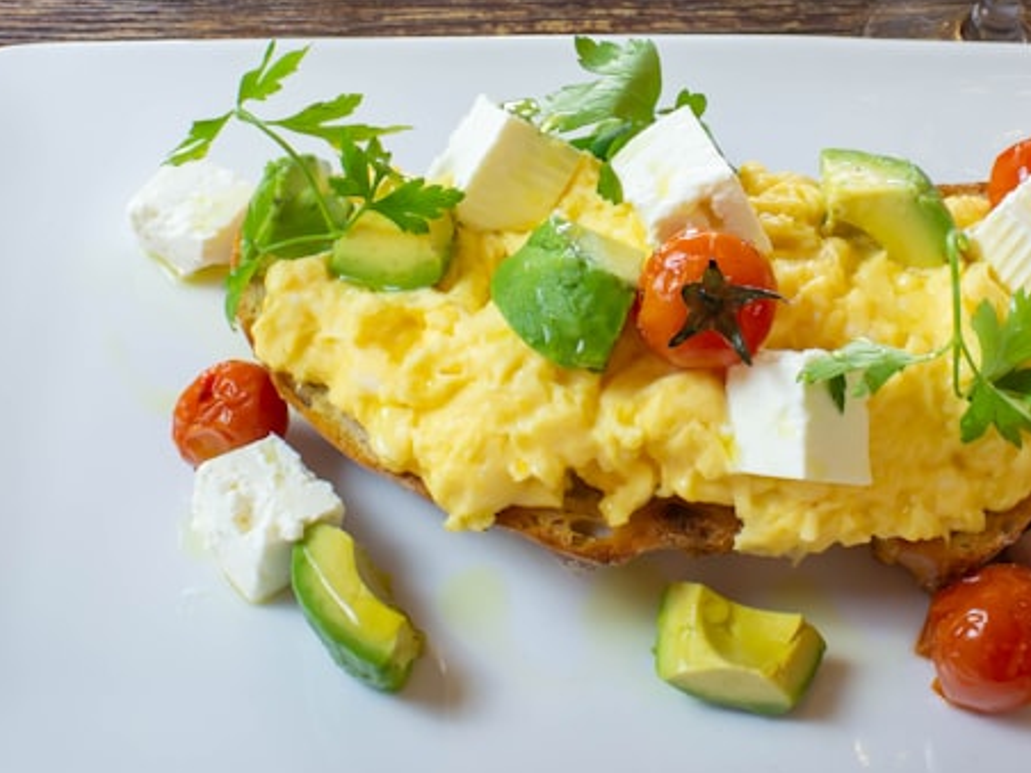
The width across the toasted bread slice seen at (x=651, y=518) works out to 8.7 cm.
